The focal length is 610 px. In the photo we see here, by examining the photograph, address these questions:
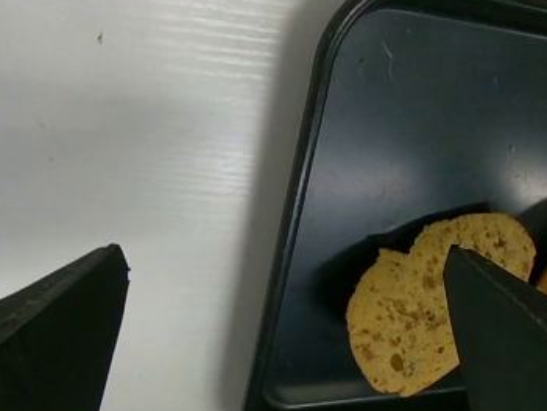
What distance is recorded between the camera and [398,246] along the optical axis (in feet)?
0.98

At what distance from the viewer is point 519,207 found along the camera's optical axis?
0.31m

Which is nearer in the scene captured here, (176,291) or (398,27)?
(398,27)

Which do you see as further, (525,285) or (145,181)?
(145,181)

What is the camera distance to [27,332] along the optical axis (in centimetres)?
10.1

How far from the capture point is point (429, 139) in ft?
0.91

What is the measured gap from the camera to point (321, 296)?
0.30 m

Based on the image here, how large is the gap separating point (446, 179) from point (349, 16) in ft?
0.35

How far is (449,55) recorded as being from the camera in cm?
25.9

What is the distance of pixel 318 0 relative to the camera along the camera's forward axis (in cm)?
23.1

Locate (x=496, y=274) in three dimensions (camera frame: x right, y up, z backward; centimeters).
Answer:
(4.5, -1.4, -12.0)

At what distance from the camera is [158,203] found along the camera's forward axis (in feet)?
0.82

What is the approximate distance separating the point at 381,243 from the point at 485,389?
0.18 m

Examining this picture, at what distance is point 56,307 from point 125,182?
133mm

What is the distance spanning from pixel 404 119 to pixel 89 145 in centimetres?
13.3

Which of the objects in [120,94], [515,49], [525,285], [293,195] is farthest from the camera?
[515,49]

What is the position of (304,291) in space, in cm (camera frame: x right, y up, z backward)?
(1.5, -4.1, -29.4)

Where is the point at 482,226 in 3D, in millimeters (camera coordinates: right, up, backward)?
(104, -10, -297)

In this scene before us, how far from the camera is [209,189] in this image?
0.25 m

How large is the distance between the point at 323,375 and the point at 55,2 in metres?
0.22

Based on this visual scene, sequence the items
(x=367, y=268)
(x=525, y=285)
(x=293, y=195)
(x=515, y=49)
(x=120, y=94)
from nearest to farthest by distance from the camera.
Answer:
(x=525, y=285)
(x=120, y=94)
(x=293, y=195)
(x=515, y=49)
(x=367, y=268)

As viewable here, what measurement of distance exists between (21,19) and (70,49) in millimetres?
18

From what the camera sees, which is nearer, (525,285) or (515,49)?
(525,285)
